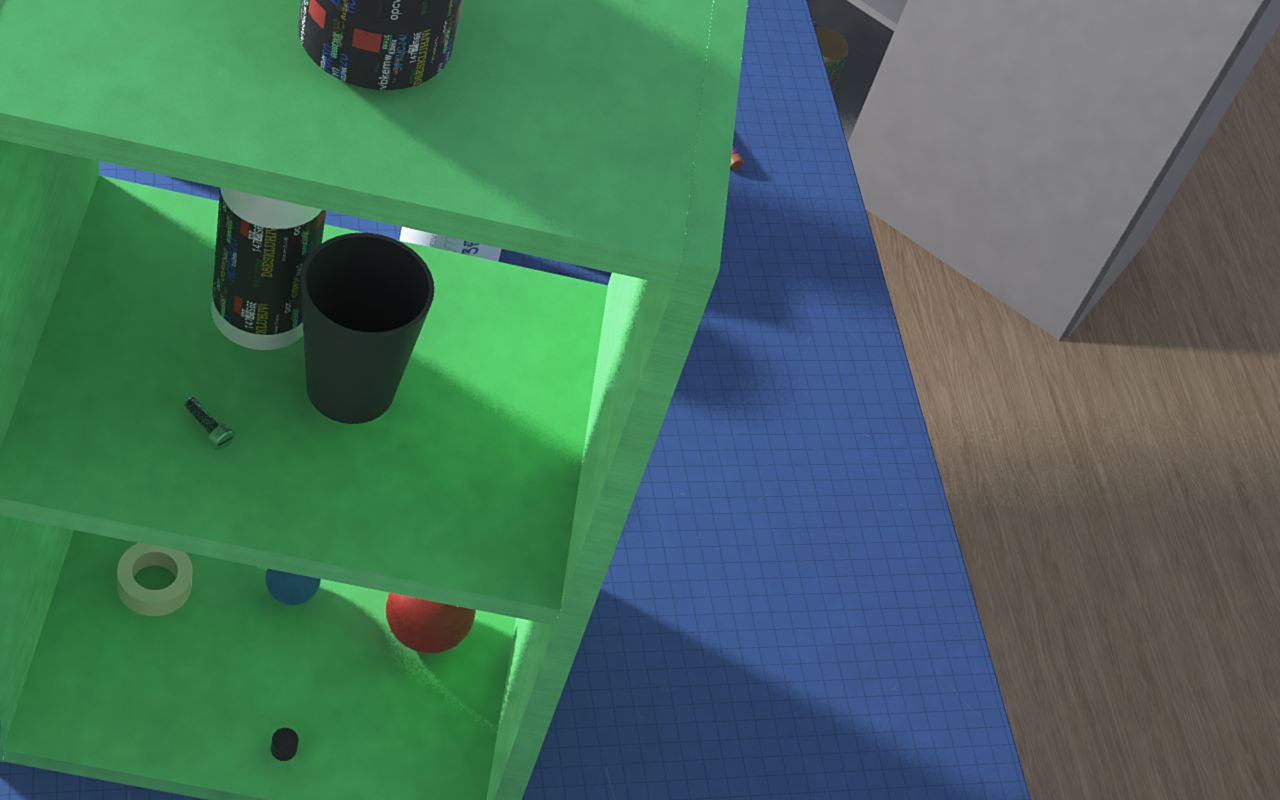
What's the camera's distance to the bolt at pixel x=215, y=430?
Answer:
3.9ft
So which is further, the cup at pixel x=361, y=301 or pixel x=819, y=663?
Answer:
Pixel x=819, y=663
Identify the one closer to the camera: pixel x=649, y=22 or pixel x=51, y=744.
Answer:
Pixel x=649, y=22
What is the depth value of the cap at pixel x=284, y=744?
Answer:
4.7ft
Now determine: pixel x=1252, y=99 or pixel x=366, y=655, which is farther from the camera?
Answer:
Pixel x=1252, y=99
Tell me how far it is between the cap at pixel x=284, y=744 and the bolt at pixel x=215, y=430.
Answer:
1.1ft
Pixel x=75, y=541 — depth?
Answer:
5.0ft
